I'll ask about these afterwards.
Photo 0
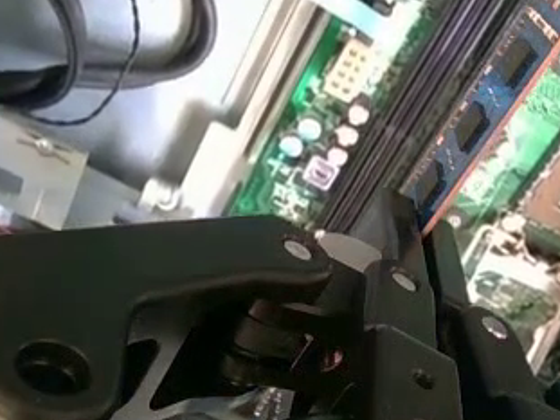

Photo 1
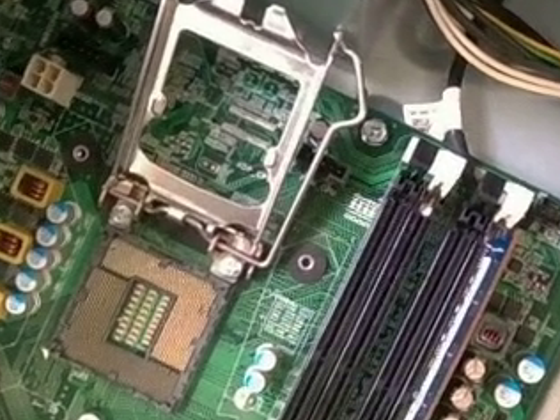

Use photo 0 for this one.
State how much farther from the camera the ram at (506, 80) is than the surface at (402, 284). 1 inch
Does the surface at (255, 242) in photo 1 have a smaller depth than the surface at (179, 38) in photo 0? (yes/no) yes
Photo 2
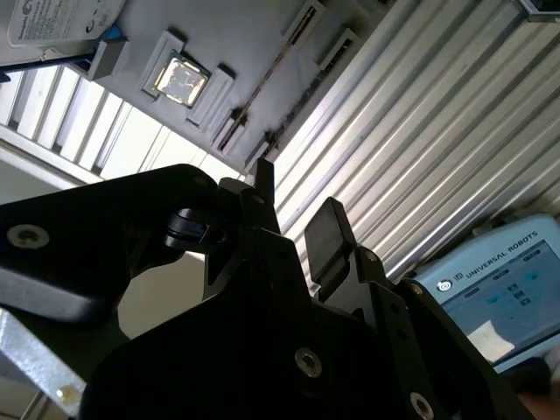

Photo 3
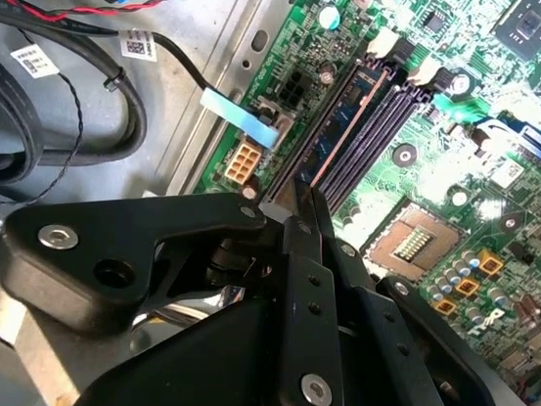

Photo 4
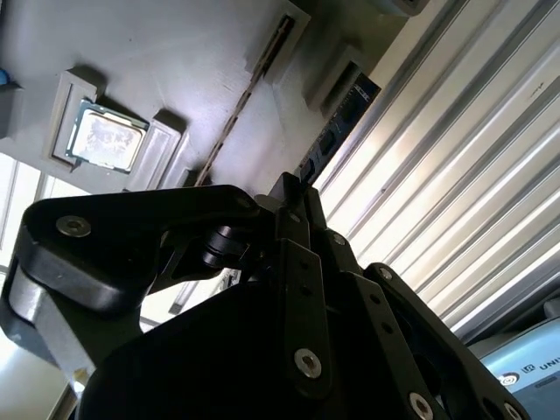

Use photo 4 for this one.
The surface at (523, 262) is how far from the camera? 10 inches
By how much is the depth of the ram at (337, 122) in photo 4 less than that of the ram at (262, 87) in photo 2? 6 inches
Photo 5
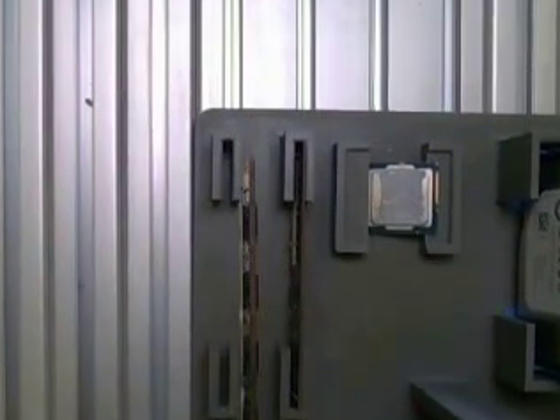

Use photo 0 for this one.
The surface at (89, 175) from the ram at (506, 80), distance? 7 inches
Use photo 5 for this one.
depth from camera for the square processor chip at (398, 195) 15 inches
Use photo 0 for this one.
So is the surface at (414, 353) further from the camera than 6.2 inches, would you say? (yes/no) no
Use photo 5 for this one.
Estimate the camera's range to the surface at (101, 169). 14 inches
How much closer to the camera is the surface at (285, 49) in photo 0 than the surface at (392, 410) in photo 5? 4 inches
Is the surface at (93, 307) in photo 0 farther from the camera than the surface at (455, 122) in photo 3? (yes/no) no
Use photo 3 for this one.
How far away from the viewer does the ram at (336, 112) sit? 7 inches
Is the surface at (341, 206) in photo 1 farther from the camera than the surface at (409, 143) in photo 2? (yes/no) no
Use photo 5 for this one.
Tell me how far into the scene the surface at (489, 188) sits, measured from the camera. 15 inches
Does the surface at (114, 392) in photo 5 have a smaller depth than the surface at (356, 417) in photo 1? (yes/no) no
